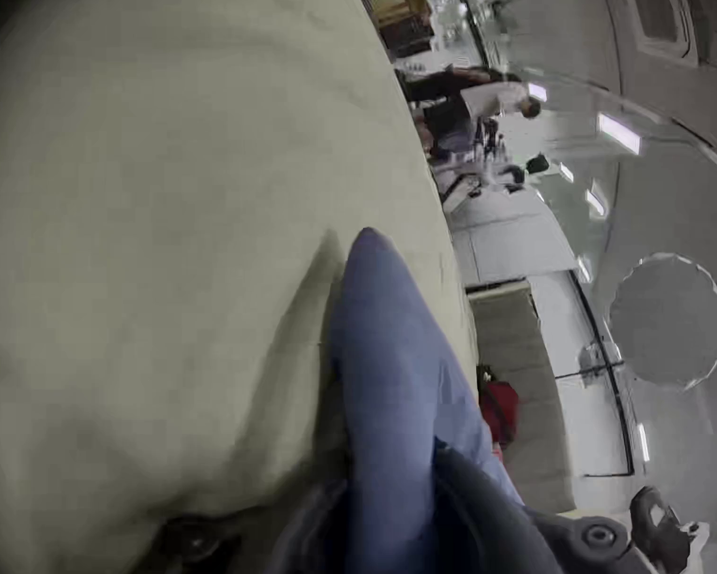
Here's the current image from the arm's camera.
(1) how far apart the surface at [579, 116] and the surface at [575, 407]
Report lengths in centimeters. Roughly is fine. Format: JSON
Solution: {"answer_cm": 687}
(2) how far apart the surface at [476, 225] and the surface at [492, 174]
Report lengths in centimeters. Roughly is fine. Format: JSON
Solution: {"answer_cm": 129}
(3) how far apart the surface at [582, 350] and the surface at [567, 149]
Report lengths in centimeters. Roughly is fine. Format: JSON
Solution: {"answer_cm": 504}
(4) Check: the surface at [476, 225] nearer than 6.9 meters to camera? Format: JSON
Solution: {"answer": true}
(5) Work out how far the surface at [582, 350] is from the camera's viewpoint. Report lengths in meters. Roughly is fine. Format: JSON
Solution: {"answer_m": 5.12}
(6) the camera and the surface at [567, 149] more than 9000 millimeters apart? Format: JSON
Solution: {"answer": false}
